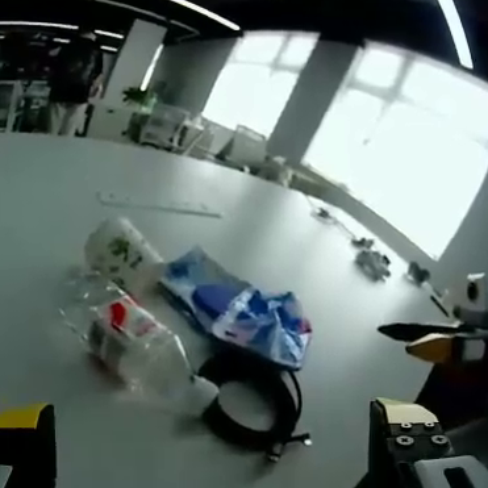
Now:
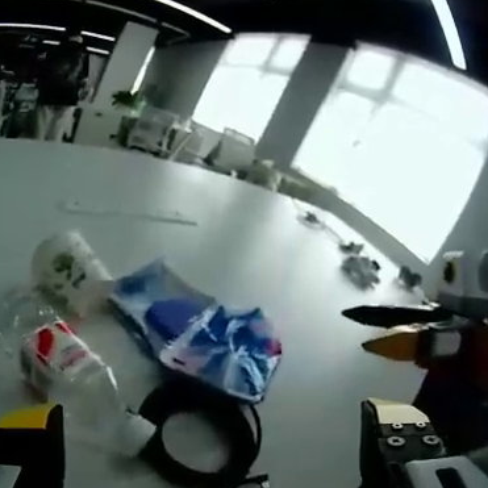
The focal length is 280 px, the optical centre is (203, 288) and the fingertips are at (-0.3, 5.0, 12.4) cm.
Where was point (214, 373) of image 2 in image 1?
[262, 344]
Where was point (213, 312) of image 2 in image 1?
[250, 294]
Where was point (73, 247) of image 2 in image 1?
[126, 233]
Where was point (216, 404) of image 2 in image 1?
[262, 373]
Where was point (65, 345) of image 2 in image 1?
[135, 317]
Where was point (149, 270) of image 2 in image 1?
[190, 256]
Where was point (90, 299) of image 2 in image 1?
[145, 280]
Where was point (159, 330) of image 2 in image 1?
[206, 309]
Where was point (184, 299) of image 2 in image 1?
[221, 284]
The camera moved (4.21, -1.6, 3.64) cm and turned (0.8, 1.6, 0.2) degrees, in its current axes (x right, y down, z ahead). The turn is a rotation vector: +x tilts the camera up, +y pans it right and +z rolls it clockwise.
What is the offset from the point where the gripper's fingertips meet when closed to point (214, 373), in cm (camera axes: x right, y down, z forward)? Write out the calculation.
Match in image 1: (262, 344)
Lens distortion: small
Corrected for the turn = (262, 344) rotated by (-0.8, -1.6, -0.2) degrees = (254, 348)
Shift in x = 254 − 214 = 40 px
Pixels from centre = 254 − 203 = 51 px
Depth = (focal length × move right − pixels from centre × move ahead) ÷ shift = (280 × 4.21 − 51 × 3.64) ÷ 40 = (1178.8 − 185.64) ÷ 40 = 993.16 ÷ 40 = 24.8 cm
Right of the camera ≈ 1.0 cm
Down from the camera ≈ 7.8 cm
From the fingertips = (right, down, depth) − fingertips = (1.0, 7.8, 24.8) − (-0.3, 5.0, 12.4) = (1.3, 2.8, 12.4) cm
If I closed now, would that point be between the fingertips? no
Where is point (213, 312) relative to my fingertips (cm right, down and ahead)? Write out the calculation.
Match in image 1: (250, 294)
Lens distortion: small
Corrected for the turn = (250, 294) rotated by (-0.8, -1.6, -0.2) degrees = (242, 298)
Shift in x = 242 − 213 = 29 px
Pixels from centre = 242 − 203 = 39 px
Depth = (focal length × move right − pixels from centre × move ahead) ÷ shift = (280 × 4.21 − 39 × 3.64) ÷ 29 = (1178.8 − 141.96) ÷ 29 = 1036.84 ÷ 29 = 35.8 cm
Right of the camera = (x − centre x) × depth ÷ focal length = (213 − 203) × 35.8 ÷ 280 = 1.3 cm
Down from the camera = (y − centre y) × depth ÷ focal length = (312 − 288) × 35.8 ÷ 280 = 3.1 cm
From the fingertips = (right, down, depth) − fingertips = (1.3, 3.1, 35.8) − (-0.3, 5.0, 12.4) = (1.6, -1.9, 23.4) cm
If I closed now, would that point be between the fingertips? no
